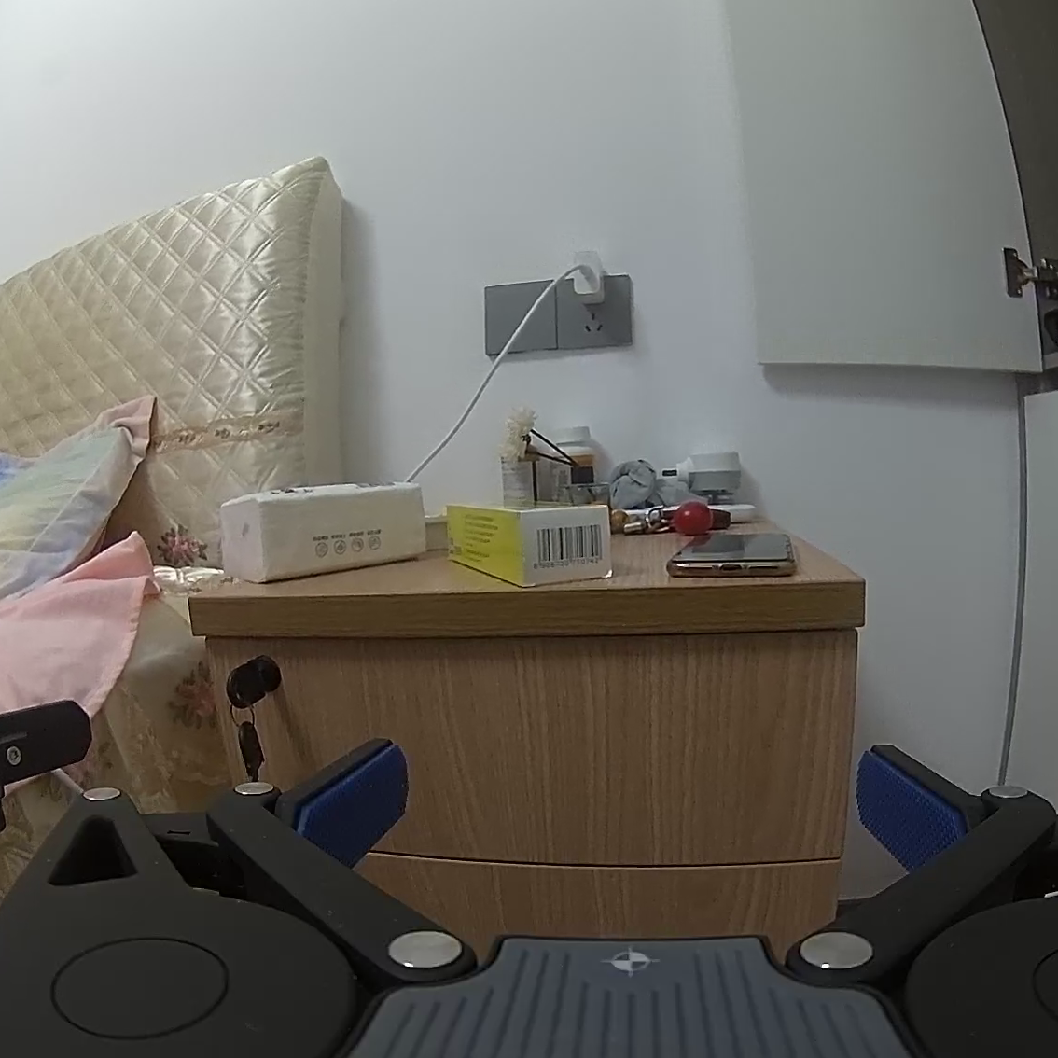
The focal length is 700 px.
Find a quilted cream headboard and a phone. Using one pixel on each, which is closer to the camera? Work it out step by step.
Quilted cream headboard: at (209, 302), depth ≈ 66.7 cm
Phone: at (722, 555), depth ≈ 39.4 cm
Compare the depths: 39.4 < 66.7
Closer to the camera: phone
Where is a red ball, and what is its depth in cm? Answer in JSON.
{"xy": [691, 517], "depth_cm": 58.9}
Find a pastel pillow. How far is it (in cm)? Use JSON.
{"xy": [38, 522], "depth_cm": 51.6}
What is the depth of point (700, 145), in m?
0.72
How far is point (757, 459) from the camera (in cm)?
78.0
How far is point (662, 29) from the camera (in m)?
0.69
